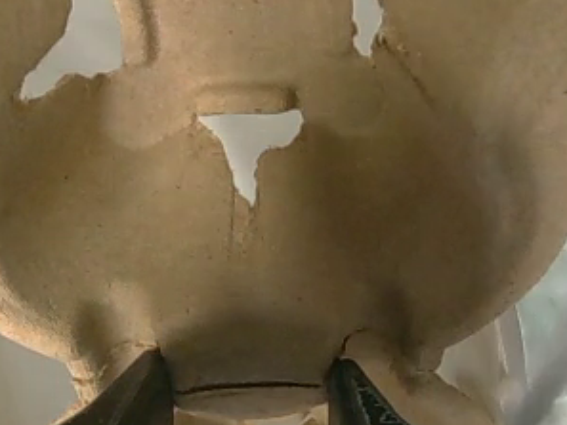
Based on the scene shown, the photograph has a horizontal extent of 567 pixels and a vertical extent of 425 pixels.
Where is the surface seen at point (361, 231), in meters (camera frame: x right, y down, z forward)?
(0.014, 0.004, 0.136)

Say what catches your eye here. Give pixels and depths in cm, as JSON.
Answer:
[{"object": "cup carrier", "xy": [212, 35], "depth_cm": 12.5}]

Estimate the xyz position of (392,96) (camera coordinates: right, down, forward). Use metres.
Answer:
(0.018, -0.019, 0.125)

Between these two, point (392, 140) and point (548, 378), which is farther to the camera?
point (548, 378)

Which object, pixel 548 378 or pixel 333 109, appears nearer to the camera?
pixel 333 109

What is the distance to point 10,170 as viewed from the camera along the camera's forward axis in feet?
0.386

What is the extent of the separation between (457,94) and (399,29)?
14 mm

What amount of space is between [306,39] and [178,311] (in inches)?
2.08

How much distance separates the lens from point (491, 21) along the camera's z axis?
0.102 metres

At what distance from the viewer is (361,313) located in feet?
0.449

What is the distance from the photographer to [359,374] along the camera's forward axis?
130 millimetres

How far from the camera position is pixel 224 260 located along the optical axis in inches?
5.36

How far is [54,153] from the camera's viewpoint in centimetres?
12.7

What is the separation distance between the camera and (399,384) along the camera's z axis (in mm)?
138

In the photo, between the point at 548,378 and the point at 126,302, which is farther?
the point at 548,378

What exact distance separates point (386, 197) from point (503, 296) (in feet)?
0.086

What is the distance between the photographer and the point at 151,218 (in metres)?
0.136
